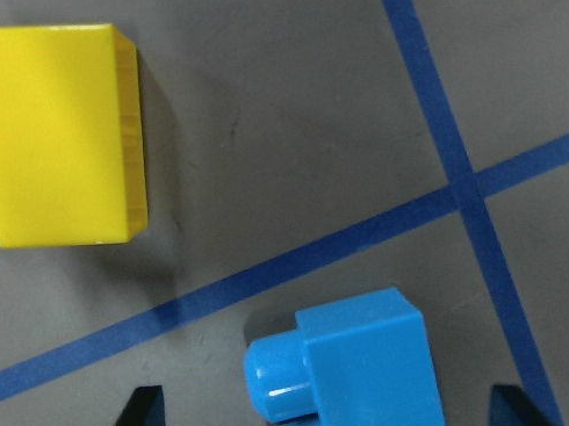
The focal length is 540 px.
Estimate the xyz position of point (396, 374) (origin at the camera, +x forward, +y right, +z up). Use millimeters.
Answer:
(165, 34, -49)

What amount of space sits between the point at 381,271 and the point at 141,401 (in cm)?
9.4

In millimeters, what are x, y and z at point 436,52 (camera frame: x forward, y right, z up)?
(186, 53, 56)

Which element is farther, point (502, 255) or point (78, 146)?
point (502, 255)

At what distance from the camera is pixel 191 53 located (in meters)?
0.181

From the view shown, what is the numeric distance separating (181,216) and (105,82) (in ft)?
0.178

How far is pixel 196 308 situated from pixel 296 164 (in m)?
0.062

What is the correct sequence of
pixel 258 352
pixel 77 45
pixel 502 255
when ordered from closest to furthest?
pixel 77 45
pixel 258 352
pixel 502 255

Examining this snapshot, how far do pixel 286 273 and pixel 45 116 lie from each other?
0.303 ft

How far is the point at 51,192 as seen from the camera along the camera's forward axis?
0.152m

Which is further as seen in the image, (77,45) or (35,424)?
(35,424)

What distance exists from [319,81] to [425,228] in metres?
0.064

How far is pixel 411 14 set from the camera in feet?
0.605

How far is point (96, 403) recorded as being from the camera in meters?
0.191

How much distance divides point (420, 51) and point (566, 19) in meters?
0.054

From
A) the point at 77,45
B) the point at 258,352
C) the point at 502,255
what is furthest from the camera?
the point at 502,255

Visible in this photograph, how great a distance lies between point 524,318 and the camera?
0.653 feet

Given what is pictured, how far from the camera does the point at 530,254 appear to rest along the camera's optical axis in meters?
0.197

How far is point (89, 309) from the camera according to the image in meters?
0.188

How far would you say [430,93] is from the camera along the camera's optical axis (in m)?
0.188

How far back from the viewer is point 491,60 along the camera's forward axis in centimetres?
18.8

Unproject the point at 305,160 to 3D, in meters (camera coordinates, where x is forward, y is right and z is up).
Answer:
(0.187, 0.007, 0.018)
